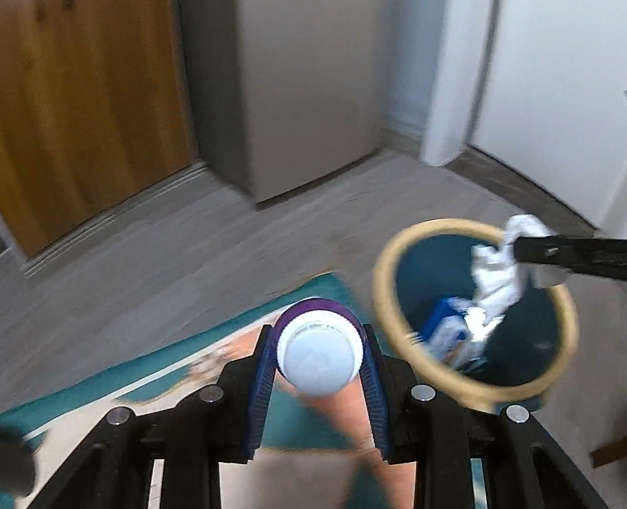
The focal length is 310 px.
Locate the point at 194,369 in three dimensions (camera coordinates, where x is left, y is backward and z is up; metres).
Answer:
(0.116, -0.274, -0.111)

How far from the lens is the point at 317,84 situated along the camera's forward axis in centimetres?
71.8

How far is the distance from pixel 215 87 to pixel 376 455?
79.6cm

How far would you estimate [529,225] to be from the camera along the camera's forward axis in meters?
0.180

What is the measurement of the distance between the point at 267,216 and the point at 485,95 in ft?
3.413

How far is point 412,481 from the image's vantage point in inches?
7.83

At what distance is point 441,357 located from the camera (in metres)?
0.435

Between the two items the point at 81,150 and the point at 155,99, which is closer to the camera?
the point at 81,150

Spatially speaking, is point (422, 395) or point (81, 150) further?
point (81, 150)

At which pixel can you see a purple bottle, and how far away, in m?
(319,352), 0.097 m

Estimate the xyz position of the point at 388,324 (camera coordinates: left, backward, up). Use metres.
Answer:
(-0.071, -0.284, -0.066)

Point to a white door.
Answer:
[566,55]

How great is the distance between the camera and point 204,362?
0.921 ft

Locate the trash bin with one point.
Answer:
(386, 294)

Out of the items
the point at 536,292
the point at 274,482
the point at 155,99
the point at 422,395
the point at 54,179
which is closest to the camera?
the point at 422,395

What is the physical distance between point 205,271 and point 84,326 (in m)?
0.323

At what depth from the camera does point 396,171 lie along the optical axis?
3.344 feet

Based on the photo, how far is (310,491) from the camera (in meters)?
0.199

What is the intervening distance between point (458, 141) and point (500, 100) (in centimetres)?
27.3

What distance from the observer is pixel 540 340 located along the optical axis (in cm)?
32.3
